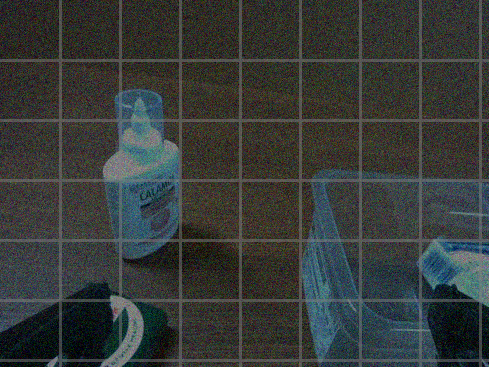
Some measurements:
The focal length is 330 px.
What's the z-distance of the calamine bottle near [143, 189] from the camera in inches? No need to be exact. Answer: 9 inches
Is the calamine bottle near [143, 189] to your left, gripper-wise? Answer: yes
